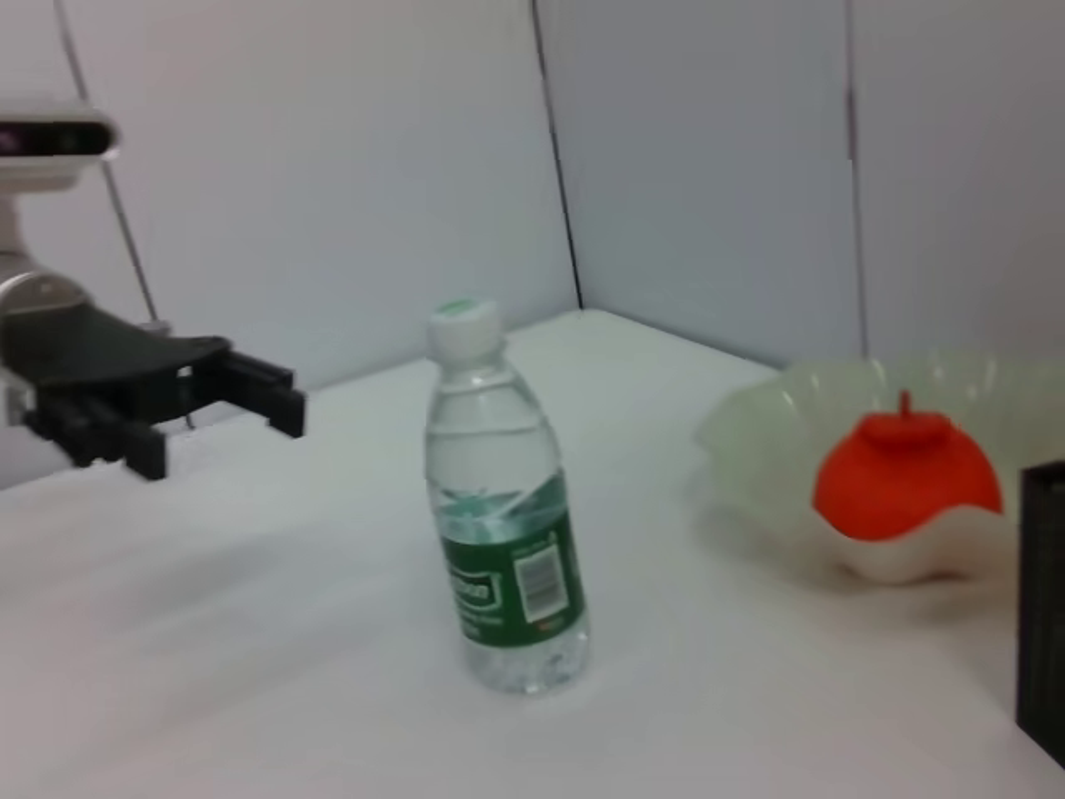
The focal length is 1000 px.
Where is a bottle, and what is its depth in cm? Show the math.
Pixel: (501, 518)
Edges: (431, 509), (565, 485)
Size in pixels = √((565 - 431)² + (509 - 485)²) = 136 px
True size ≈ 5.9 cm
Depth = focal length × true size / size in pixels = 1000 × 5.9 / 136 = 43.4 cm
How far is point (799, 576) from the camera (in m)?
0.51
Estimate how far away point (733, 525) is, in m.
0.57
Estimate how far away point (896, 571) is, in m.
0.47
